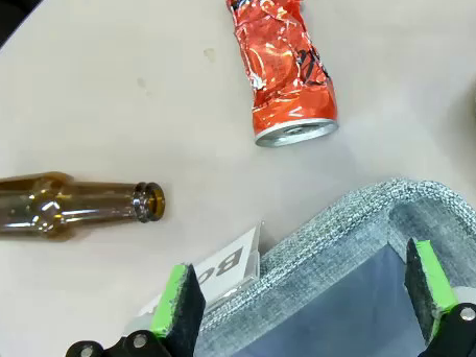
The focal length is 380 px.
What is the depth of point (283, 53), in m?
0.219
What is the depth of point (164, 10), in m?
0.280
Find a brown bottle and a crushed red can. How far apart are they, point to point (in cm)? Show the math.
Brown bottle: at (45, 206), depth ≈ 23.0 cm
Crushed red can: at (293, 89), depth ≈ 21.1 cm
Gap across the image ≈ 18.9 cm
Depth gap = 23.0 - 21.1 = 1.9 cm
Total distance = √(gap across the image² + depth gap²) = √(18.9² + 1.9²) = 19.0 cm
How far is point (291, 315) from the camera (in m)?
0.240
